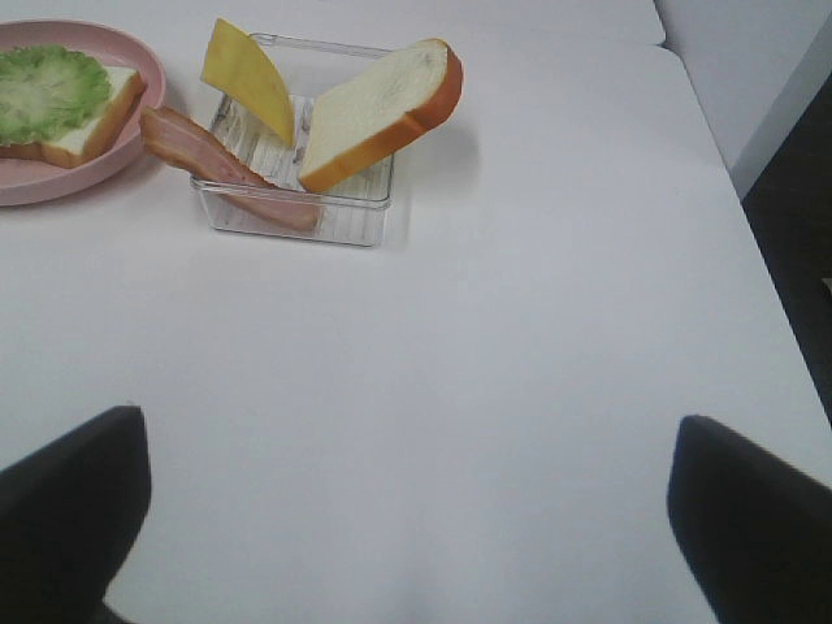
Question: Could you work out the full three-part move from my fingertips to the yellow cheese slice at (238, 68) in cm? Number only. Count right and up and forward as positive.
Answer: -12.4, +5.2, +41.9

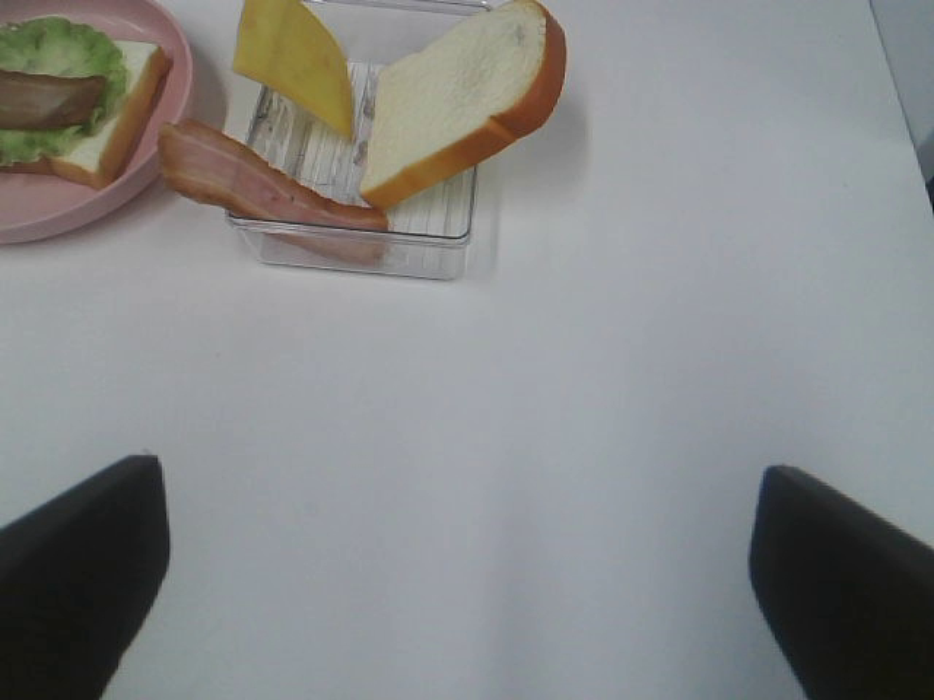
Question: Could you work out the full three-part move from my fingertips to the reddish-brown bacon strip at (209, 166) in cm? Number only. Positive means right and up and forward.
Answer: -12.6, +1.3, +28.2

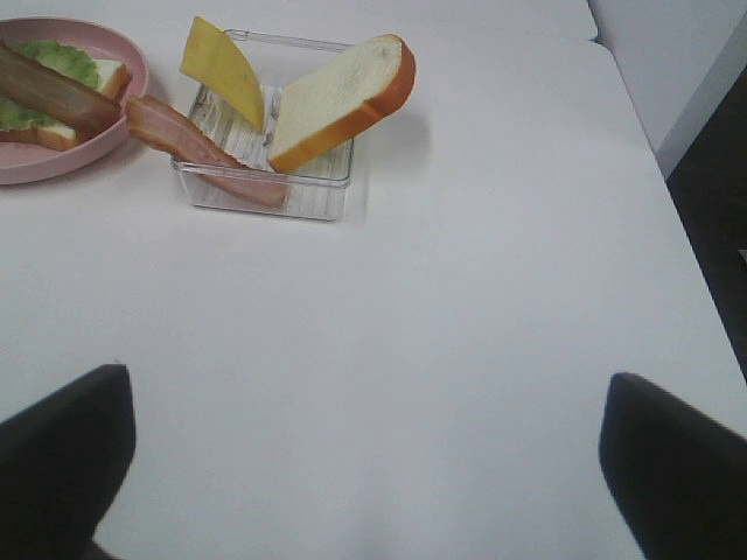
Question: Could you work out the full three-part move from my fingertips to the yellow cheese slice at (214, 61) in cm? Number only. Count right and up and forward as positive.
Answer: -12.4, +5.2, +41.9

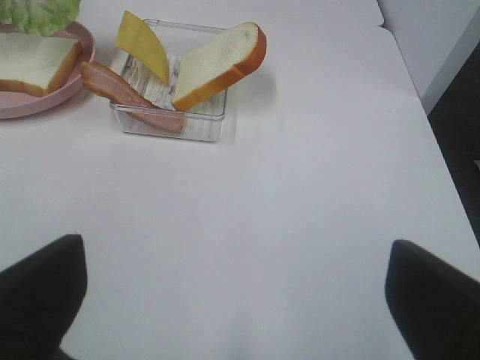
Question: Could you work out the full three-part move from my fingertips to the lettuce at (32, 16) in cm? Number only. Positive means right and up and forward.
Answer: -23.0, +7.8, +37.0

